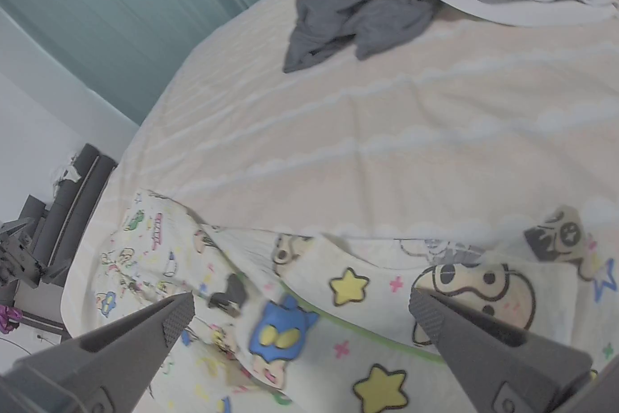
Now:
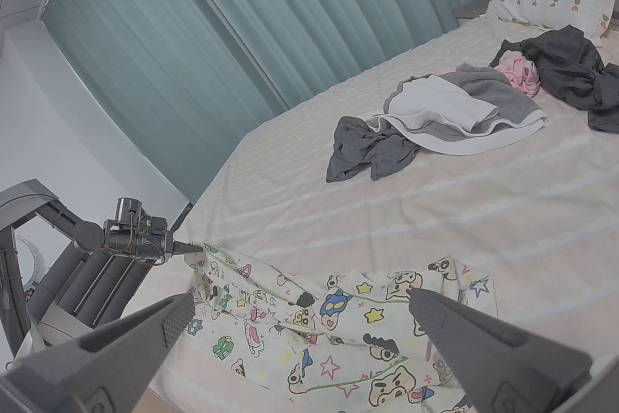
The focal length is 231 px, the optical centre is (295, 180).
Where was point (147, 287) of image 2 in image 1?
[85, 241]
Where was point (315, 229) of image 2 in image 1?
[261, 143]
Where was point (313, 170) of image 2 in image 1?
[266, 62]
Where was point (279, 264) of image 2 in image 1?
[204, 208]
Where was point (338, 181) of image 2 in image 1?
[302, 68]
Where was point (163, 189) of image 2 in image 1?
[116, 123]
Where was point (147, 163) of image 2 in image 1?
[96, 96]
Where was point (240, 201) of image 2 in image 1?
[176, 118]
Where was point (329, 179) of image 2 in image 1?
[287, 68]
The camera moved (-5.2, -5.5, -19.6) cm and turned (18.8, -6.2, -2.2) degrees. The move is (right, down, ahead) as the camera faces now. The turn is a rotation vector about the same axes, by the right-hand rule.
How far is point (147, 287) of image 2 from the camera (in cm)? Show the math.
Match in image 1: (85, 241)
Lens distortion: too large to triangulate
Estimated depth ≈ 73.0 cm
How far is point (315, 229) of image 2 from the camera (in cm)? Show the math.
Match in image 1: (261, 143)
Lens distortion: small
Without the rotation = (261, 143) rotated by (-18.8, 6.2, 2.2) degrees = (286, 219)
Parallax in x = 286 − 315 = -29 px
Pixels from centre = 286 − 295 = -9 px
Depth = (focal length × move right − pixels from centre × move ahead) ÷ parallax = (231 × (-5.2) − (-9) × (-19.6)) ÷ (-29) = (-1201.2 − 176.4) ÷ (-29) = -1377.6 ÷ (-29) = 47.5 cm
